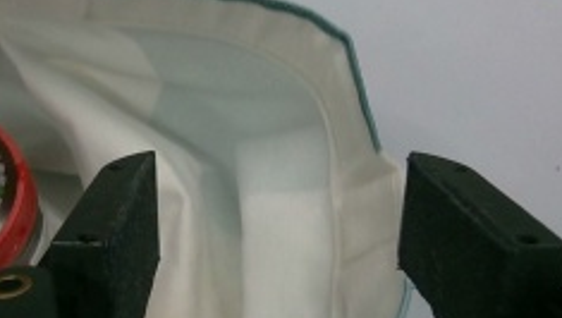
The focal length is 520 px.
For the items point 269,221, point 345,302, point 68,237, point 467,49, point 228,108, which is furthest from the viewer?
point 467,49

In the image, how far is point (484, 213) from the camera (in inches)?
3.14

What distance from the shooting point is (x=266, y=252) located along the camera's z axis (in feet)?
0.603

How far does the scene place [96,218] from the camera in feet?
0.244

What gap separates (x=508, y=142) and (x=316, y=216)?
0.182 metres

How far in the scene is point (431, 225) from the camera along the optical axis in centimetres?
9.3

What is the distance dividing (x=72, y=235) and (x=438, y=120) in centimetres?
27.5

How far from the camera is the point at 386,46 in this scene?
1.104ft

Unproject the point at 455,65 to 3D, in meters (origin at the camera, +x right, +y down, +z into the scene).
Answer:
(0.110, -0.060, 0.341)

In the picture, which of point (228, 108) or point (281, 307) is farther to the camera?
point (228, 108)

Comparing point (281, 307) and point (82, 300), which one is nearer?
point (82, 300)

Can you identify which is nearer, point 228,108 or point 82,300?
point 82,300

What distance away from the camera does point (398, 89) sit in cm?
32.0

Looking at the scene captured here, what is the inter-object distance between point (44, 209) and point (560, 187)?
0.277 m

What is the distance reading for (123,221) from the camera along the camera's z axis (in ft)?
0.248

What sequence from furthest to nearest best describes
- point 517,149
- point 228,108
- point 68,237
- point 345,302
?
1. point 517,149
2. point 228,108
3. point 345,302
4. point 68,237

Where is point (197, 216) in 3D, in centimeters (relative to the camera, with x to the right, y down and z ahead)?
(-3.1, 2.1, 18.9)

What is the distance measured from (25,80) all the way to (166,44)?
0.059m

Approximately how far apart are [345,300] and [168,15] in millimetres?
112

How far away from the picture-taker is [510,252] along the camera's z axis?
0.235 feet

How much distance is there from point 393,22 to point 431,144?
95 millimetres

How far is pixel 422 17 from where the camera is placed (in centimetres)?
35.8

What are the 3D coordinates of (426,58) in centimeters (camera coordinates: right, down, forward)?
(9.2, -6.4, 33.9)
